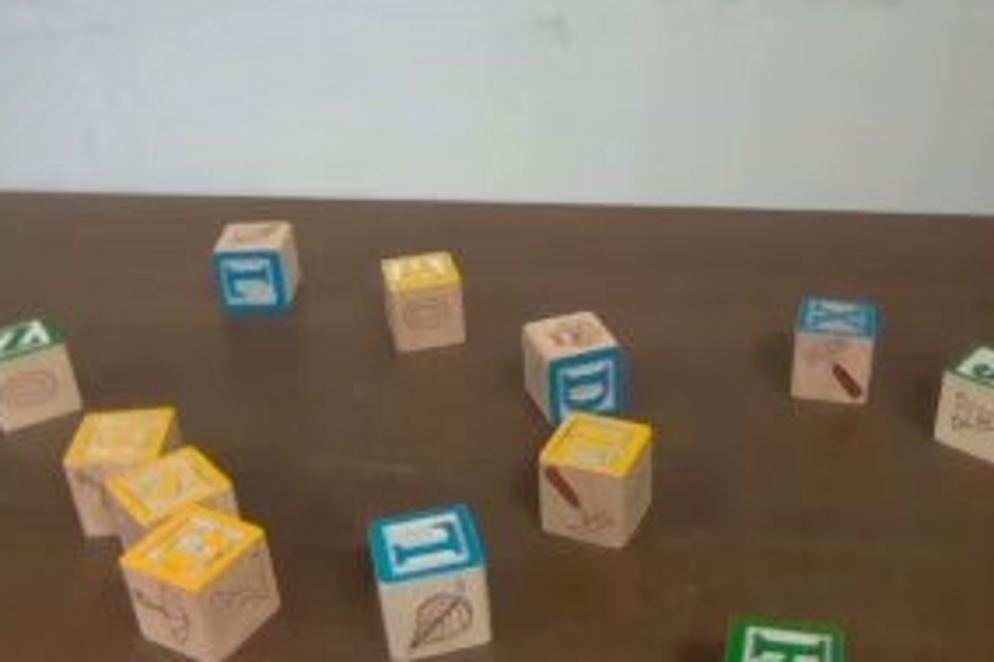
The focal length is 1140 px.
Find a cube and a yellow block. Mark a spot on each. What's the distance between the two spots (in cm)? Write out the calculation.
Cube: pixel (201, 572), depth ≈ 33.0 cm
Yellow block: pixel (600, 439), depth ≈ 38.7 cm
Difference in the image plane ≈ 12.0 cm
Depth difference = 38.7 − 33.0 = 5.7 cm
Straight-line distance = √(difference in the image plane² + depth difference²) = √(12.0² + 5.7²) = 13.3 cm
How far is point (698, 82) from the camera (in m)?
0.610
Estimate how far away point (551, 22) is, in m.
0.600
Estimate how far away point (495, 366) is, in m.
0.493
